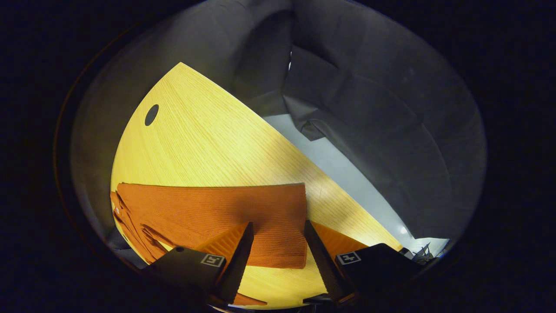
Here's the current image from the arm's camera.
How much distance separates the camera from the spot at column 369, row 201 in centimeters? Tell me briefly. Depth: 73.7 cm.
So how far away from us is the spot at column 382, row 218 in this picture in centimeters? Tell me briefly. About 69.7 cm.
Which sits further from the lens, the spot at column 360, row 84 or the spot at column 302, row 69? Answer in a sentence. That's the spot at column 302, row 69.
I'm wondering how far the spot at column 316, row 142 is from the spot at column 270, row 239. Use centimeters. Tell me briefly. Just about 78.5 cm.
